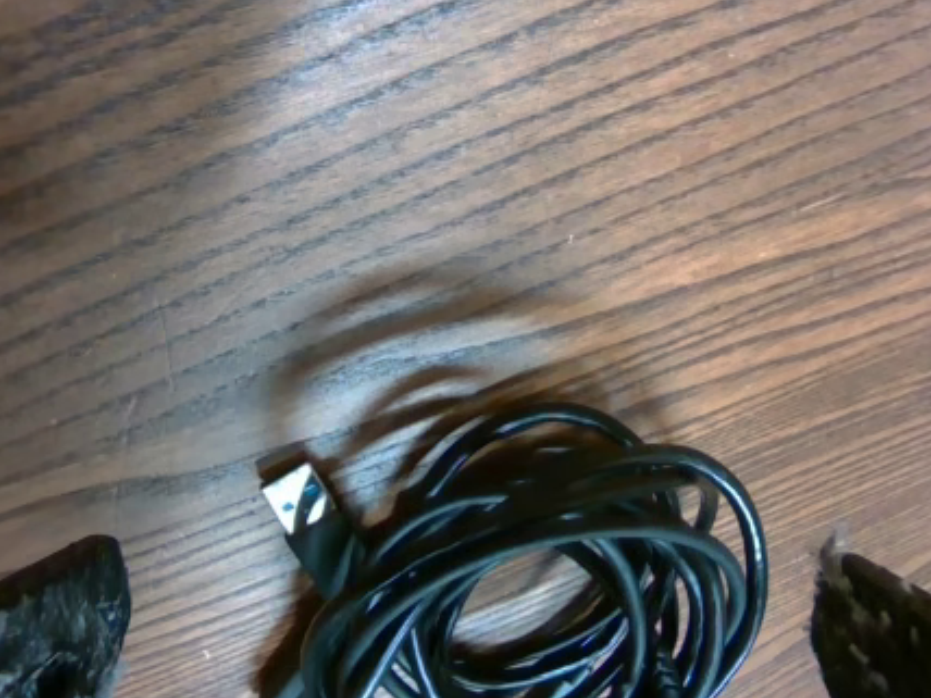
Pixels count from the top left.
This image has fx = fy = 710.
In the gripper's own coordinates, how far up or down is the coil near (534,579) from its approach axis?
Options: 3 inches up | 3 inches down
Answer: 3 inches down
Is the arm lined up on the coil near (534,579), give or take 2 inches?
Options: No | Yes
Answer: No
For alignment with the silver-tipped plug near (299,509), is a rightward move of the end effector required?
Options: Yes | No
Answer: No
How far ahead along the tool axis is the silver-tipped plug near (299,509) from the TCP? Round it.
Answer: 2 inches
